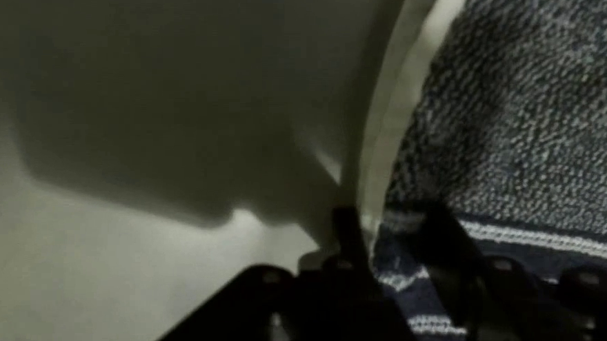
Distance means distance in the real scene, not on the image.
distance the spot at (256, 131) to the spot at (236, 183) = 1.7 centimeters
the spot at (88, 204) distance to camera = 14.2 centimeters
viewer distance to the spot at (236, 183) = 15.0 centimeters
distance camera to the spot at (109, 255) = 14.9 centimeters
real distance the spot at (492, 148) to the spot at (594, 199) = 5.2 centimeters
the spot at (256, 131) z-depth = 14.4 centimeters
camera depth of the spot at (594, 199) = 17.6 centimeters
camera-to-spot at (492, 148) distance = 15.4 centimeters
